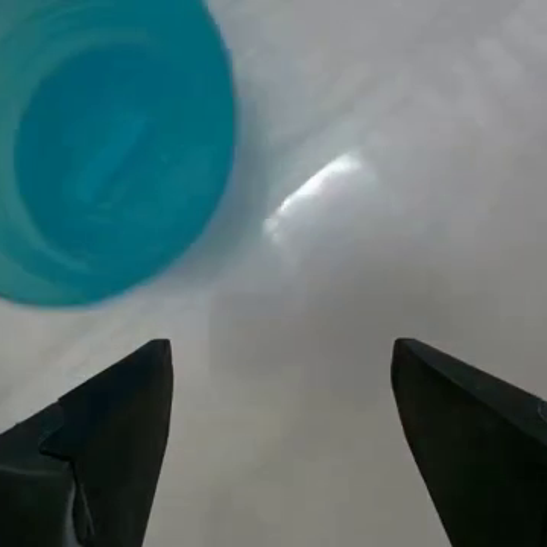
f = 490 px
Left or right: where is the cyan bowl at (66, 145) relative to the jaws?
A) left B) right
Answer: A
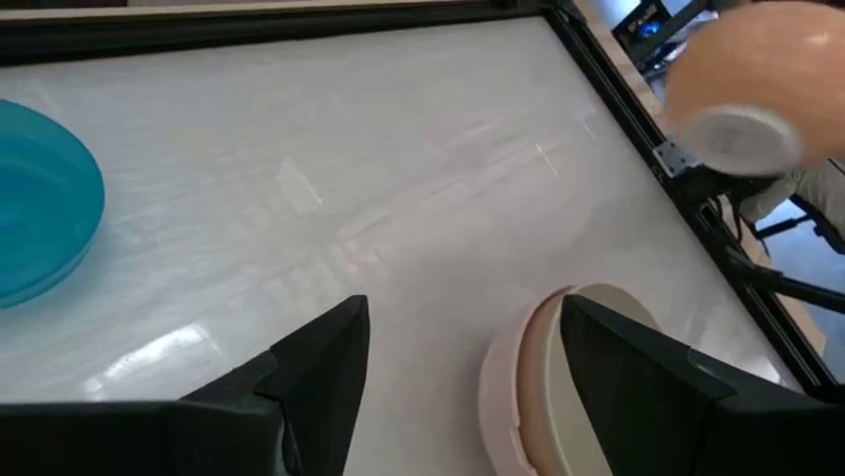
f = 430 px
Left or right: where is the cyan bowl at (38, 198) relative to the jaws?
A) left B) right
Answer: A
